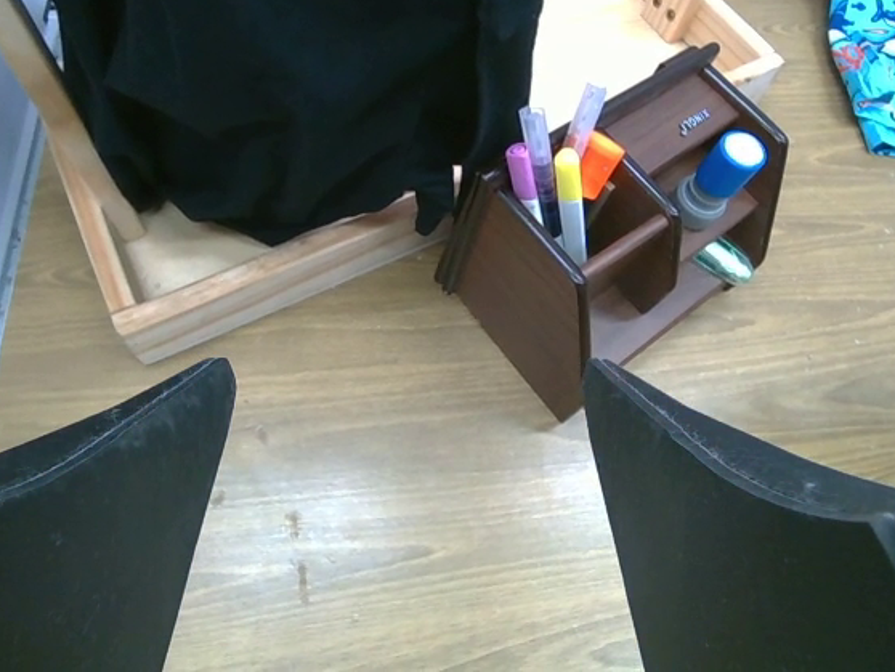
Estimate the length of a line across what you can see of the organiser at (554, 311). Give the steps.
Physical size ≈ 22.6 cm
Edges: (482, 328), (759, 111)
Size in the image = sqrt((759 - 482)^2 + (328 - 111)^2) = 352 px
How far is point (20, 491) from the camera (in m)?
0.075
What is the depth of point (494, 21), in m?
0.224
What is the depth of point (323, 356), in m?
0.433
